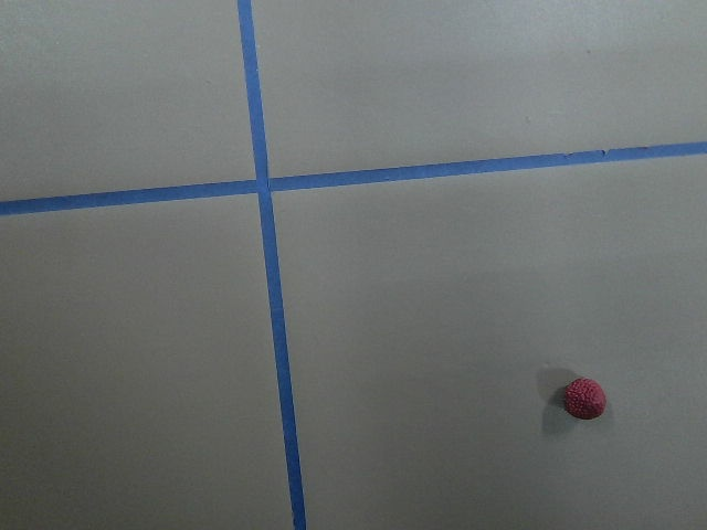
**Point x=33, y=31 — depth (m)? Number only.**
0.359

**Guess how far point x=673, y=452 is from the lens. Use m. Number only.**
0.416

**Give the 3D distance separating point x=312, y=158 and point x=27, y=398. Use m. Number only.**
0.269

